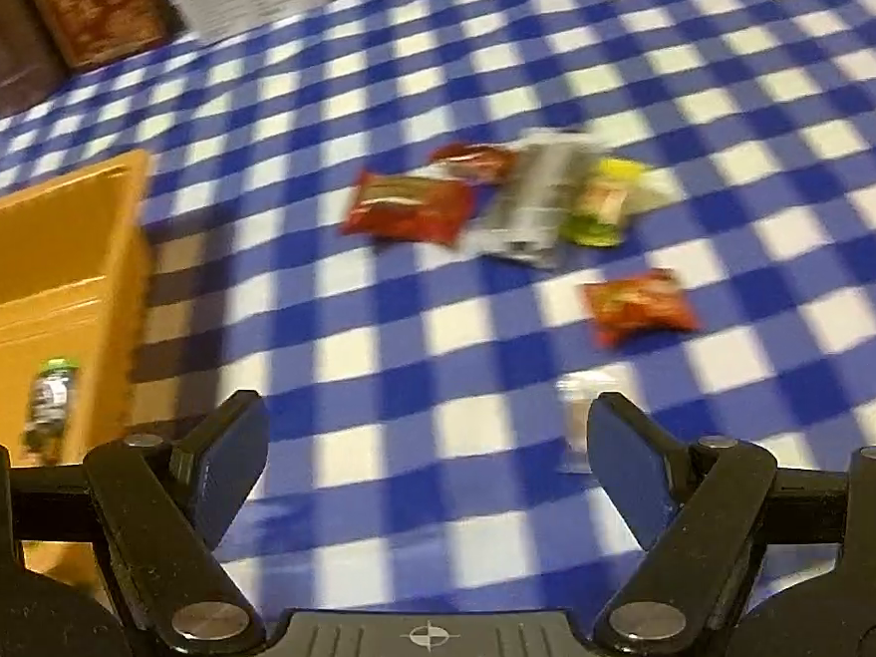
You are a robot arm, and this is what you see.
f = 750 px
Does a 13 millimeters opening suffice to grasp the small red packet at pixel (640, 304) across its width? No
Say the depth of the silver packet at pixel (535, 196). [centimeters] The distance between the lens and the silver packet at pixel (535, 196) is 36.0 centimeters.
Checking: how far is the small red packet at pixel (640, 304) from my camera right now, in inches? The estimated depth of the small red packet at pixel (640, 304) from the camera is 11.9 inches.
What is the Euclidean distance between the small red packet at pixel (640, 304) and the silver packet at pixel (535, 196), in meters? The real-world distance between the small red packet at pixel (640, 304) and the silver packet at pixel (535, 196) is approximately 0.083 meters.
